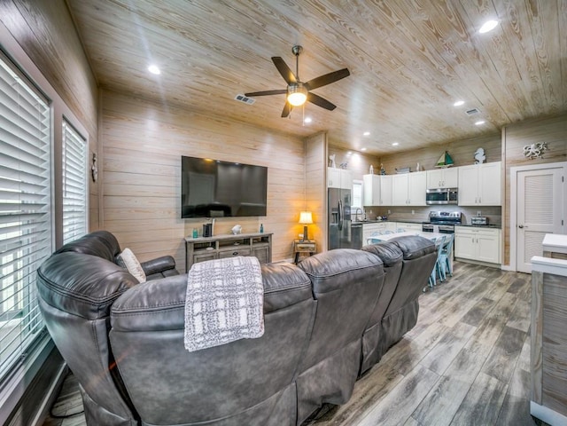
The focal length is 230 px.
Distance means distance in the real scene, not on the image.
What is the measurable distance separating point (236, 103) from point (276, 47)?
56.9 inches

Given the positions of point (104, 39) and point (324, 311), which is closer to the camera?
point (324, 311)

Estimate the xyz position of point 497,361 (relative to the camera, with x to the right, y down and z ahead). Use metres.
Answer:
(1.78, 1.24, 1.89)

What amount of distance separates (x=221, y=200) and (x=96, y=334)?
3368mm

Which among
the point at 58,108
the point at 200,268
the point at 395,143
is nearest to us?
the point at 200,268

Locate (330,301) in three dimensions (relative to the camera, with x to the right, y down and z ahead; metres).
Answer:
(0.23, 0.44, 1.12)

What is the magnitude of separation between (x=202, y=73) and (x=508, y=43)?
3.35 metres

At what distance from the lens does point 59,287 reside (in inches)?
33.3

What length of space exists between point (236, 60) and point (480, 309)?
4.20m

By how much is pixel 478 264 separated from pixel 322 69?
523cm

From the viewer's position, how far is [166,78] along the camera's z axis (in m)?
2.95

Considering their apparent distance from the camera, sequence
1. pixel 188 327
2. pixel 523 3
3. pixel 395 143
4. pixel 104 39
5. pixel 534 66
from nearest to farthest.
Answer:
pixel 188 327, pixel 523 3, pixel 104 39, pixel 534 66, pixel 395 143

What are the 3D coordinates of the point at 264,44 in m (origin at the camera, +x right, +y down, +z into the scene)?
(-0.20, -1.72, 2.33)

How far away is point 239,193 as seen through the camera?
4.25 m

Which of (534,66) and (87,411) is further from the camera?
(534,66)

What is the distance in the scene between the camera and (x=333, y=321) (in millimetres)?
1205

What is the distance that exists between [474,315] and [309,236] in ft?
9.96

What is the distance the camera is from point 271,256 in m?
4.59

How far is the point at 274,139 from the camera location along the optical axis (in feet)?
15.8

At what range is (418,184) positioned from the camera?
6.07 m

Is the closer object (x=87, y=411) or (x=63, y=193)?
(x=87, y=411)

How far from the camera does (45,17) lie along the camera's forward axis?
1.44 meters

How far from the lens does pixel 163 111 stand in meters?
3.63
